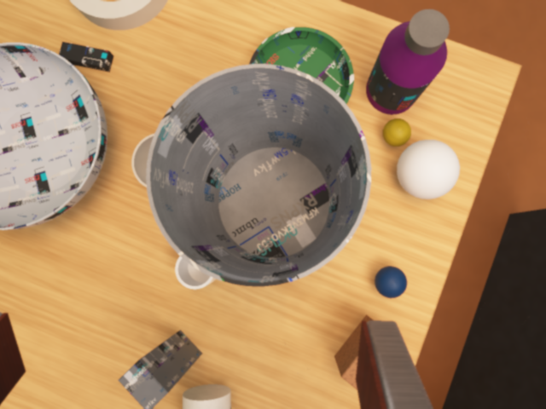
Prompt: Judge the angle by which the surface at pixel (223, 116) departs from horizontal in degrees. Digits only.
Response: 87

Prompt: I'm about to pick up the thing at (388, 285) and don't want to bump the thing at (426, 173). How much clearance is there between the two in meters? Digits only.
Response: 0.070

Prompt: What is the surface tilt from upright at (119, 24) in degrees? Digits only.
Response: 0

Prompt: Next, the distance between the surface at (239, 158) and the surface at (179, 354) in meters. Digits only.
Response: 0.194

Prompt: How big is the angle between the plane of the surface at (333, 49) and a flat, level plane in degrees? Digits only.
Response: 63

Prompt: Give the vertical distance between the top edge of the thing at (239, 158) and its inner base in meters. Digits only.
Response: 0.173

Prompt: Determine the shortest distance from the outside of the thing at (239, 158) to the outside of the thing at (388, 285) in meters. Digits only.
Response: 0.063

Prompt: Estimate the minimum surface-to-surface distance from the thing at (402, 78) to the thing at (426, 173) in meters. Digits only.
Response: 0.038

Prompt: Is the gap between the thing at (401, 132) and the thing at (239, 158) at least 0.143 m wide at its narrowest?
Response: No.

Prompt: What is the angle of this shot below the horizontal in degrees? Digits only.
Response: 84

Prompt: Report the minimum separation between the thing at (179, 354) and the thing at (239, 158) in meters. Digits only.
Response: 0.091

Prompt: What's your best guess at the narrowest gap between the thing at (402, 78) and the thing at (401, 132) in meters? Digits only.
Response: 0.009

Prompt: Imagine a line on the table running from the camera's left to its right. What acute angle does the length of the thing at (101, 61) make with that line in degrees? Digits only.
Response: 12

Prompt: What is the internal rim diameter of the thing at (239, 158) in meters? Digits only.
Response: 0.132

